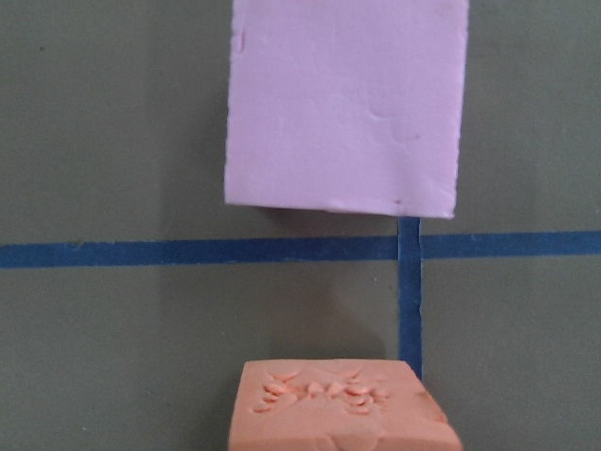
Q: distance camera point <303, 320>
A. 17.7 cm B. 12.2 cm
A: A
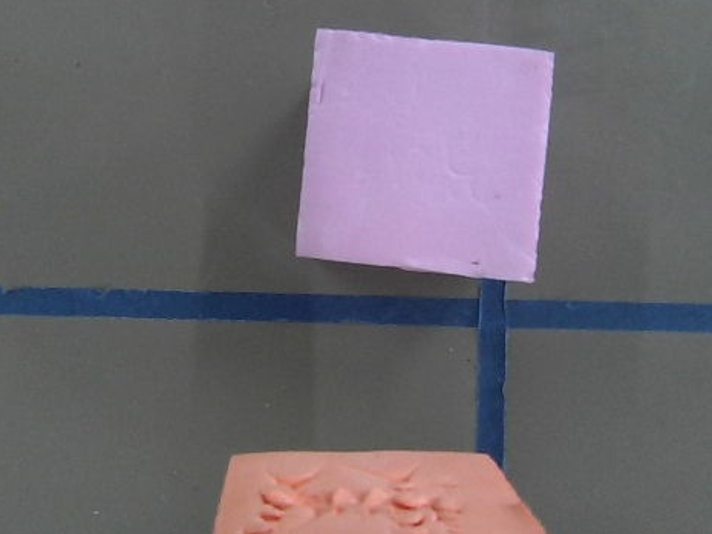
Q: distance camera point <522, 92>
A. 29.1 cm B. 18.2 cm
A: B
